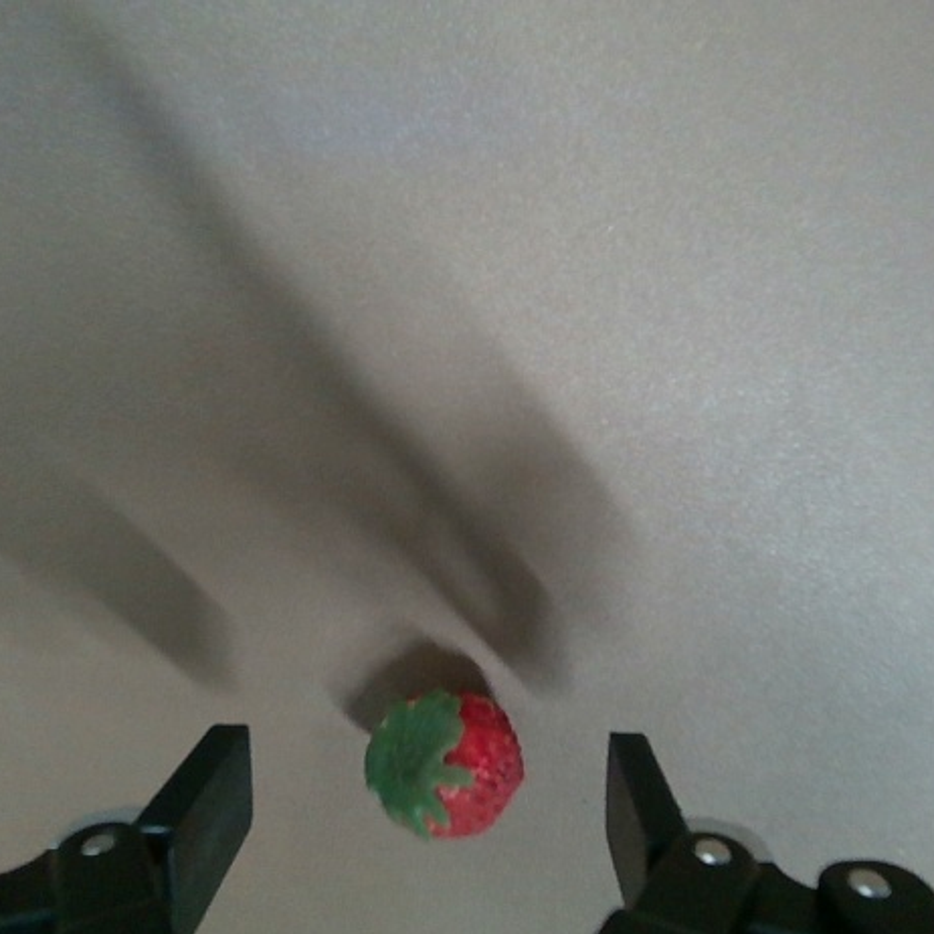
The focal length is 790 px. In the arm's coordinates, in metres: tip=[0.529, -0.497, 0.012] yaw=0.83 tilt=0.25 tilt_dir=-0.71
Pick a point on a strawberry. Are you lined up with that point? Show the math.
Strawberry: pixel (445, 765)
Where the gripper would land: (428, 790)
Gap right in the picture ≈ 0.004 m
Gap up in the picture ≈ 0.012 m
Picture right, in the arm's axes = (cos(yaw), sin(yaw)) = (cos(0.83), sin(0.83)) = (0.675, 0.738)
Picture up, in the arm's axes = (-sin(yaw), cos(yaw)) = (-0.738, 0.675)
Move = gap right × picture right + gap up × picture up = 0.004 × (0.675, 0.738) + 0.012 × (-0.738, 0.675) = (-0.006, 0.011) m
New position = tip + move = (0.529, -0.497) + (-0.006, 0.011) = (0.523, -0.486) m
Distance to move = √((-0.006)² + 0.011²) = 0.013 m
Lined up (within 0.02 m)? 0.013 < 0.02, so yes
